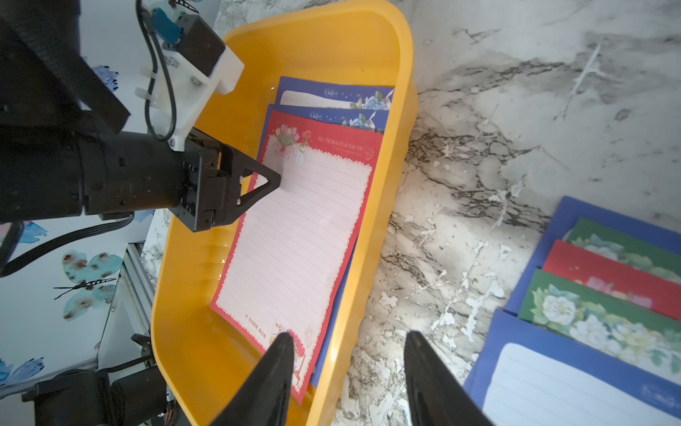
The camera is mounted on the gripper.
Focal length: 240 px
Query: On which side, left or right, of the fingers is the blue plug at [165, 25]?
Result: Left, I think.
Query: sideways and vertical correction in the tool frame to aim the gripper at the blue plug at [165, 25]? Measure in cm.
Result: To line the gripper up with the blue plug at [165, 25] in its own frame, it should move 11.5 centimeters to the left and 11.9 centimeters up.
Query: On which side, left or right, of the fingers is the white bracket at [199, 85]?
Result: Left, I think.
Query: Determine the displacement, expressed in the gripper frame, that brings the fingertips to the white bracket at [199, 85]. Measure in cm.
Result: The gripper should go 10.4 centimeters to the left, 8.7 centimeters up and 12.6 centimeters forward.
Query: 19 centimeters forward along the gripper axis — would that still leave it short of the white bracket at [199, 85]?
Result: no
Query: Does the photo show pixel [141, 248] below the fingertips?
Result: No.
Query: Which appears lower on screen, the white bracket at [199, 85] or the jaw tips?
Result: The jaw tips are lower in the frame.
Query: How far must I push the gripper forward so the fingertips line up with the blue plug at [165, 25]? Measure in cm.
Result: 12.2 centimeters.
